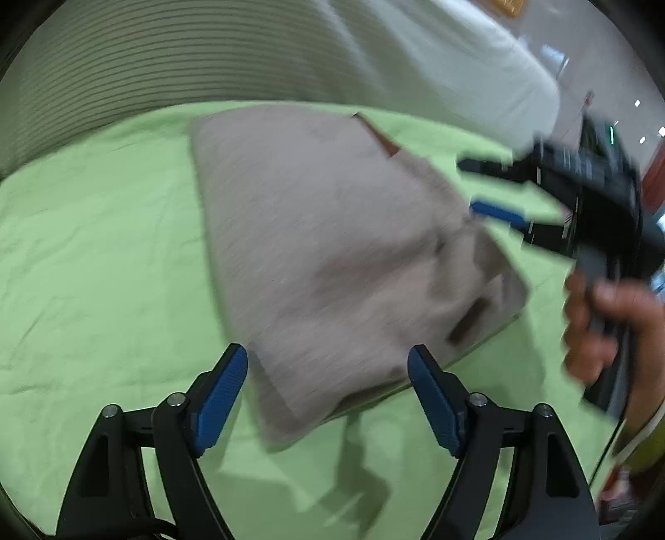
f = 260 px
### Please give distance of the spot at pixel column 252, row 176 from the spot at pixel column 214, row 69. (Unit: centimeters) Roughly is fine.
20 centimetres

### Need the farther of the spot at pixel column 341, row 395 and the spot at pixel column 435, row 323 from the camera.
the spot at pixel column 435, row 323

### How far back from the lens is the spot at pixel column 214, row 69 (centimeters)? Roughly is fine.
21 centimetres

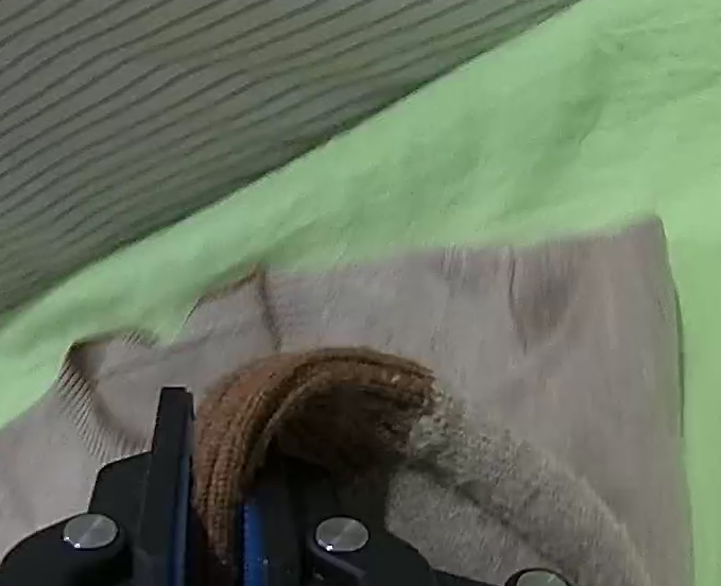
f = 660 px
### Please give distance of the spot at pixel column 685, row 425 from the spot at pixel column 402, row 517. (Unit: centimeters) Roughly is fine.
12 centimetres

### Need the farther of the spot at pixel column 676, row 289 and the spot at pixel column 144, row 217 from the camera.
the spot at pixel column 144, row 217

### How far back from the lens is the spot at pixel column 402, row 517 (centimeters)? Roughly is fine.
12 centimetres

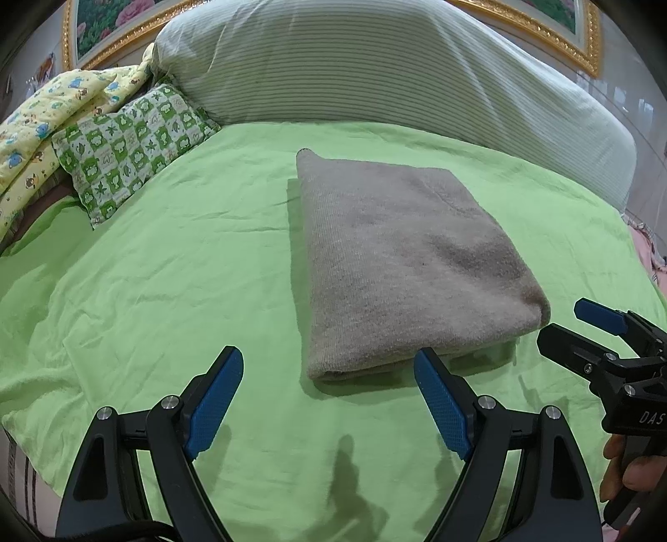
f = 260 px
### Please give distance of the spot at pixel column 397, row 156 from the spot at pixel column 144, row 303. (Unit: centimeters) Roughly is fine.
46 centimetres

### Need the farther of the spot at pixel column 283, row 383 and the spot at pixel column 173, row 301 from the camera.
the spot at pixel column 173, row 301

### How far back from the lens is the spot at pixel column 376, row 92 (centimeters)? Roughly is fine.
41 centimetres

